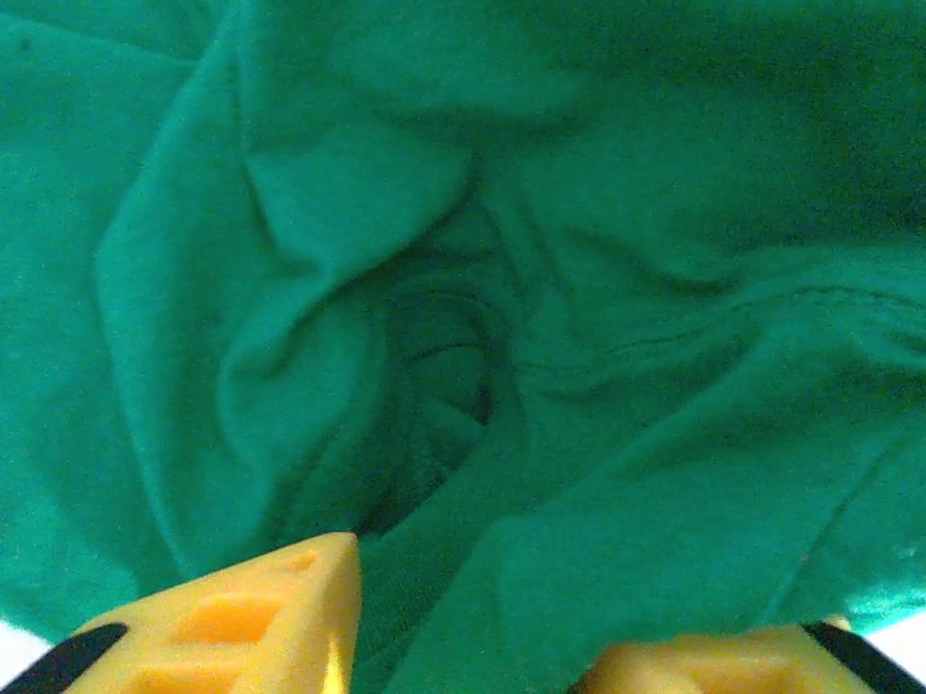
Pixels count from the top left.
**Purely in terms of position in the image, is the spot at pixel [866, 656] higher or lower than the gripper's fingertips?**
Lower.

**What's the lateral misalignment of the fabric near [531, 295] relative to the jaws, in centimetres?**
1.5 centimetres right.

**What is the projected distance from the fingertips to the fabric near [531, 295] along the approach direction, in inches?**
About 1.7 inches.

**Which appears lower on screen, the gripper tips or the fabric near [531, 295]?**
The gripper tips.

